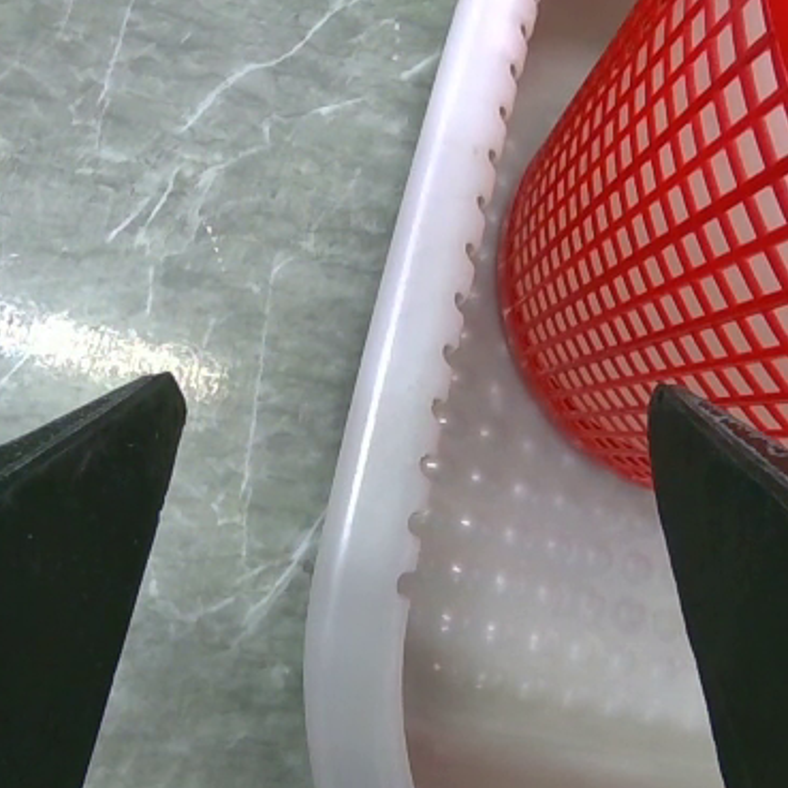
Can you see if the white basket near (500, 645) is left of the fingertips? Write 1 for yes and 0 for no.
0

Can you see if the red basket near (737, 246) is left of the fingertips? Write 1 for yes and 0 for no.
0

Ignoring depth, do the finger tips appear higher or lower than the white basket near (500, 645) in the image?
Higher.

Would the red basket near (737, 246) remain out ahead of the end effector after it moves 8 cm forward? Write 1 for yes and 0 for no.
0

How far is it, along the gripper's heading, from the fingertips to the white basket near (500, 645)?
Roughly 0.7 in.

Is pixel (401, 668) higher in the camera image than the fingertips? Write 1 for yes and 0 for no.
0.

